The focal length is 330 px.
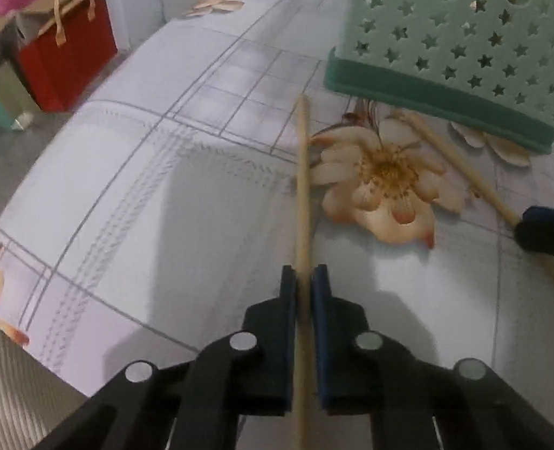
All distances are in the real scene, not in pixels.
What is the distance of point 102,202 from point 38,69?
0.922m

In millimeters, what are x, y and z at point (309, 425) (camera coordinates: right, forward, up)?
(11, 108, -75)

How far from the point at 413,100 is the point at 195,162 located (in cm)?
14.2

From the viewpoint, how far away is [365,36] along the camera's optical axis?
16.6 cm

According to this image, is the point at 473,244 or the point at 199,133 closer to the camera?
the point at 473,244

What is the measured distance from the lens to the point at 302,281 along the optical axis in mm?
131

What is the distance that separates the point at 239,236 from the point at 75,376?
9.7cm

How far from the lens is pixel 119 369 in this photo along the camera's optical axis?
0.113 meters

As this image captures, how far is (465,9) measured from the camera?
131mm

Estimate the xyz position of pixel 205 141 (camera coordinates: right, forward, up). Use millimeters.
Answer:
(-40, 177, 46)

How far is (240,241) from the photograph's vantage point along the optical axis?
0.147 metres

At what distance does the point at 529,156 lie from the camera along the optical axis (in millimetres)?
189

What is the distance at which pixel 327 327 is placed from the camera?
89mm

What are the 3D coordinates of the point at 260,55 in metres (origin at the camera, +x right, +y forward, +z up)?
(-0.014, 0.225, 0.125)

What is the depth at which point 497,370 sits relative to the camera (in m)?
0.120

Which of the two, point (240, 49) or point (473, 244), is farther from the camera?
point (240, 49)

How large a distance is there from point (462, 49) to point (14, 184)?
3.325ft

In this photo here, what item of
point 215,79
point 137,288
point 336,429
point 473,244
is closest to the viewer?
point 336,429

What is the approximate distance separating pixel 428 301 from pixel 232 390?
0.105 metres

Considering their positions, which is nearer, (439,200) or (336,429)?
(336,429)

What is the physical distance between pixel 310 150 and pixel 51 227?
14.3 centimetres

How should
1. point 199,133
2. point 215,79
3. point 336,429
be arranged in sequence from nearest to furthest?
1. point 336,429
2. point 199,133
3. point 215,79

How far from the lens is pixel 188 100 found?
194 mm
